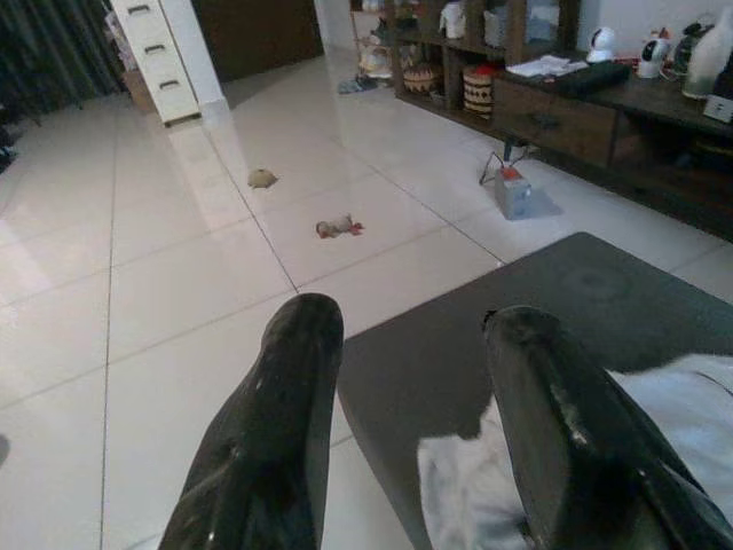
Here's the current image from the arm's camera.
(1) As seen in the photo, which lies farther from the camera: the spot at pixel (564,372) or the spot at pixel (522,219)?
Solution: spot at pixel (522,219)
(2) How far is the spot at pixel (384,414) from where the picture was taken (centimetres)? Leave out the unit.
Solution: 60.4
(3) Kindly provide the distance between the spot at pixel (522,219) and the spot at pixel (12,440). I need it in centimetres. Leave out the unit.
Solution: 155.0
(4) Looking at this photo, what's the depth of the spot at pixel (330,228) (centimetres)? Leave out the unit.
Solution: 165.2
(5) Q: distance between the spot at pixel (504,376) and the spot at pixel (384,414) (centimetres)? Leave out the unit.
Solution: 54.4
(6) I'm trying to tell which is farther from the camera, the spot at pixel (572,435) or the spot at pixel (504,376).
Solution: spot at pixel (504,376)
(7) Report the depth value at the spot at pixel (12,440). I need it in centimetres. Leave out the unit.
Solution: 113.9
